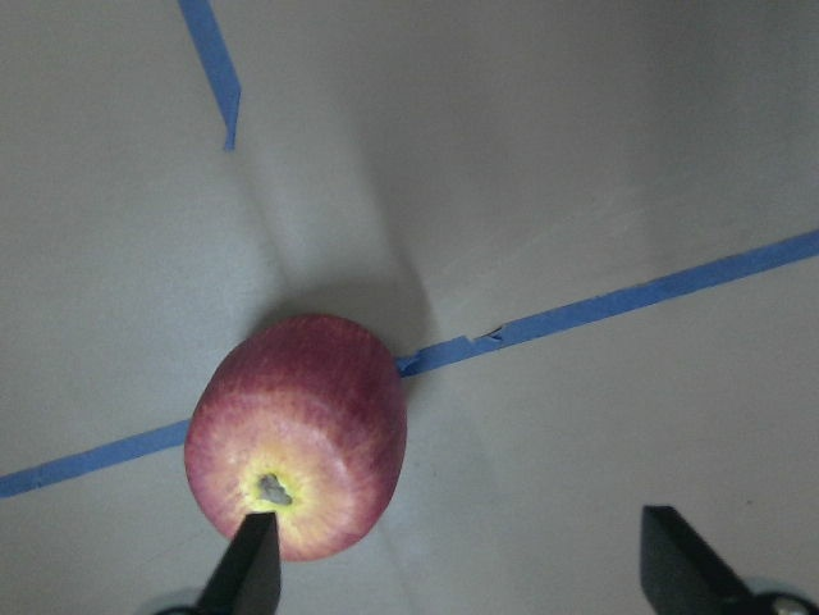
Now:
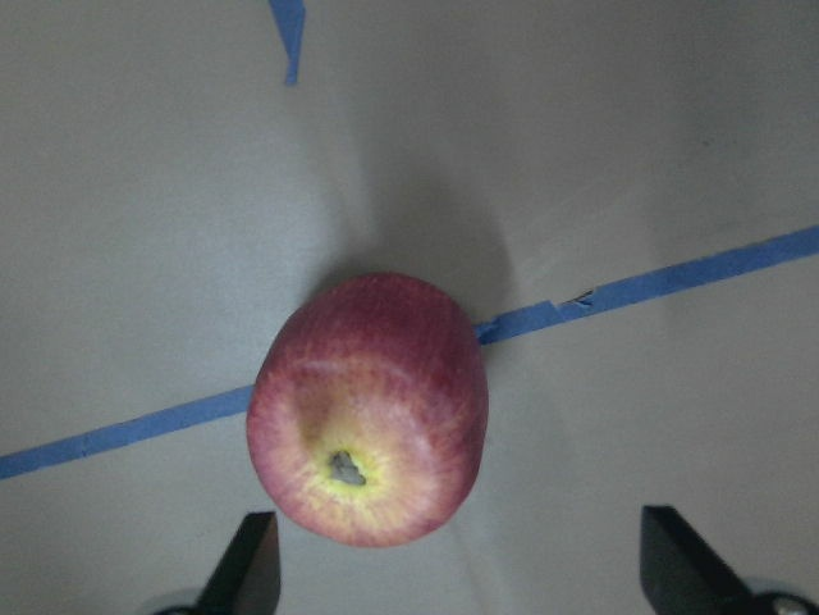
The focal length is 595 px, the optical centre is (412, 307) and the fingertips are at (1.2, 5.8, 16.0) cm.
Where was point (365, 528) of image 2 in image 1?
[291, 543]
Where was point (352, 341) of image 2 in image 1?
[277, 376]
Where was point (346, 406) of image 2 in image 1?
[271, 434]
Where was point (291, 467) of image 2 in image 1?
[224, 489]
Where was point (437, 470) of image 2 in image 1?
[352, 489]
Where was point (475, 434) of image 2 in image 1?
[389, 456]
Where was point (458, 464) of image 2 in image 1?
[372, 482]
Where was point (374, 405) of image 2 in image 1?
[295, 432]
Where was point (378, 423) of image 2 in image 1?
[299, 448]
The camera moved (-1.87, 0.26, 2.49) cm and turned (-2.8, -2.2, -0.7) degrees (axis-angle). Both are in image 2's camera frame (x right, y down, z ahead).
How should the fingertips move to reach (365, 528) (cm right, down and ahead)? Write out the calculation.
In image 1: (291, 543)
Lens distortion: small
Without the rotation = (291, 543) rotated by (2.8, 2.2, 0.7) degrees = (314, 507)
Shift in x = 314 - 365 = -51 px
Pixels from centre = 314 - 412 = -98 px
Depth = (focal length · move right - pixels from centre · move ahead) / shift = (595 · (-1.87) - (-98) · 2.49) / (-51) = (-1112.65 - (-244.02)) / (-51) = -868.63 / (-51) = 17.0 cm
Right of the camera = (x - centre x) · depth / focal length = (365 - 412) · 17.0 / 595 = -1.3 cm
Down from the camera = (y - centre y) · depth / focal length = (528 - 307) · 17.0 / 595 = 6.3 cm
Offset = (right, down, depth) - fingertips = (-1.3, 6.3, 17.0) - (1.2, 5.8, 16.0) = (-2.5, 0.5, 1.0) cm
Between the fingers? maybe
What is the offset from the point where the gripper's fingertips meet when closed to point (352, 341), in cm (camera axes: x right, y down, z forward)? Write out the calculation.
In image 1: (277, 376)
Lens distortion: small
Without the rotation = (277, 376) rotated by (2.8, 2.2, 0.7) degrees = (301, 345)
Shift in x = 301 - 352 = -51 px
Pixels from centre = 301 - 412 = -111 px
Depth = (focal length · move right - pixels from centre · move ahead) / shift = (595 · (-1.87) - (-111) · 2.49) / (-51) = (-1112.65 - (-276.39)) / (-51) = -836.26 / (-51) = 16.4 cm
Right of the camera = (x - centre x) · depth / focal length = (352 - 412) · 16.4 / 595 = -1.7 cm
Down from the camera = (y - centre y) · depth / focal length = (341 - 307) · 16.4 / 595 = 0.9 cm
Offset = (right, down, depth) - fingertips = (-1.7, 0.9, 16.4) - (1.2, 5.8, 16.0) = (-2.9, -4.9, 0.4) cm
Between the fingers? no
